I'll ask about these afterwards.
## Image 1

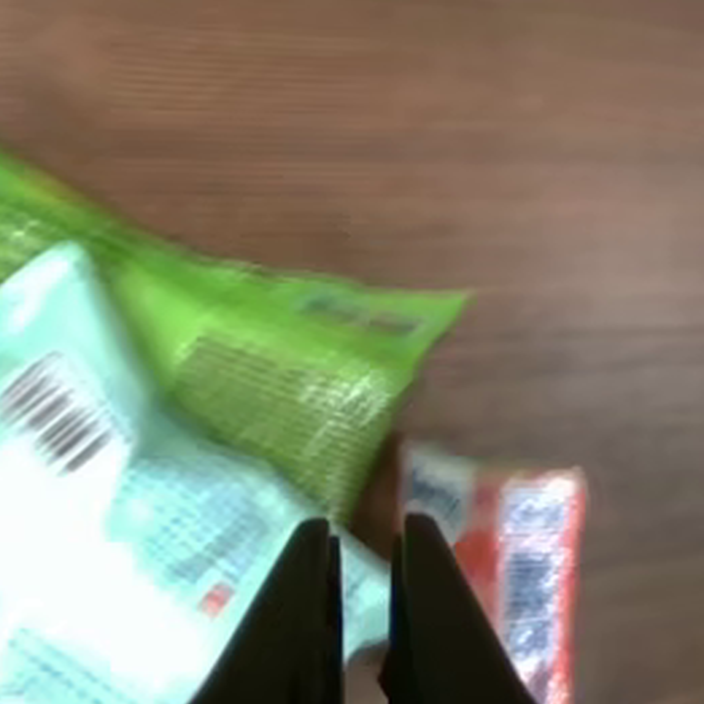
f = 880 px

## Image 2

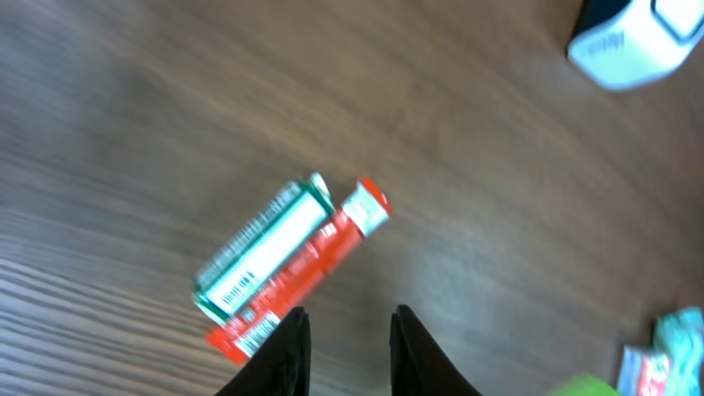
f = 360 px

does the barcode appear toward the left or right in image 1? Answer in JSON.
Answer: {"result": "left"}
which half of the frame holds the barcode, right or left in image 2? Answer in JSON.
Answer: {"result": "left"}
